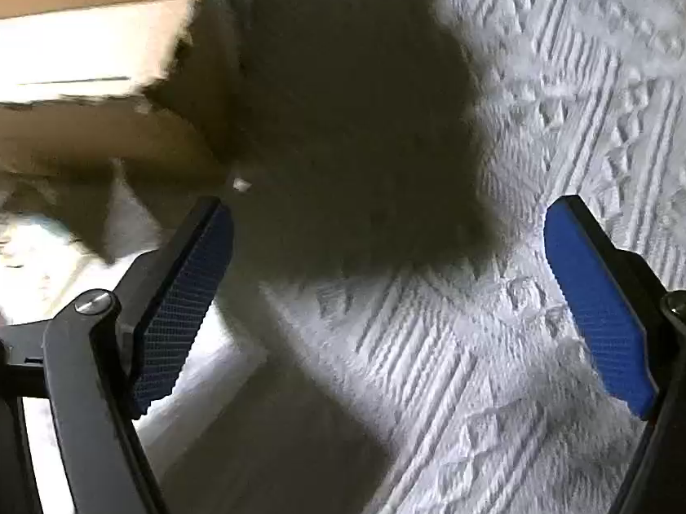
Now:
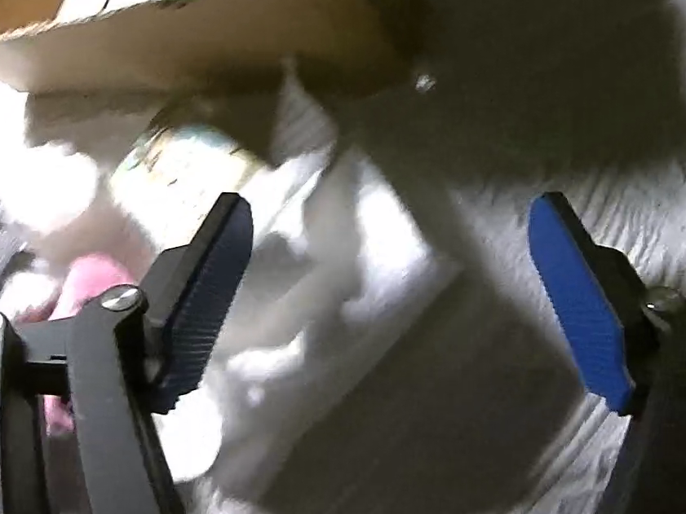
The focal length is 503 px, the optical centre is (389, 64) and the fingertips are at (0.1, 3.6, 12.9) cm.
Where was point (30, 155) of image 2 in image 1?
out of view
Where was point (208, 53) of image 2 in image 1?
[48, 146]
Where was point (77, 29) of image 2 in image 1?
out of view
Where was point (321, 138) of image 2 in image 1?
[146, 234]
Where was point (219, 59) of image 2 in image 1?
[58, 153]
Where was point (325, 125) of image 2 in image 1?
[149, 223]
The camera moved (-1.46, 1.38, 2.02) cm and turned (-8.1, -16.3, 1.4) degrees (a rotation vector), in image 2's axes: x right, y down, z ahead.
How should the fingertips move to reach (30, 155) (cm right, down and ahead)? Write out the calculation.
Same point in image 1: out of view, so can't triangulate
Estimated depth ≈ 18.4 cm
Right of the camera ≈ -16.4 cm
Down from the camera ≈ 4.2 cm
From the fingertips = (right, down, depth) − fingertips = (-16.4, 4.2, 18.4) − (0.1, 3.6, 12.9) = (-16.5, 0.6, 5.5) cm
Is that point where the fingertips would close? no
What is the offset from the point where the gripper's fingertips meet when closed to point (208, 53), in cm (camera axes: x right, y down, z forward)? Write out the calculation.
Same point in image 1: (48, 146)
Lens distortion: too large to triangulate
Estimated depth ≈ 17.0 cm
Right of the camera ≈ -6.4 cm
Down from the camera ≈ -0.4 cm
From the fingertips = (right, down, depth) − fingertips = (-6.4, -0.4, 17.0) − (0.1, 3.6, 12.9) = (-6.5, -4.0, 4.1) cm
Is that point where the fingertips would close? no
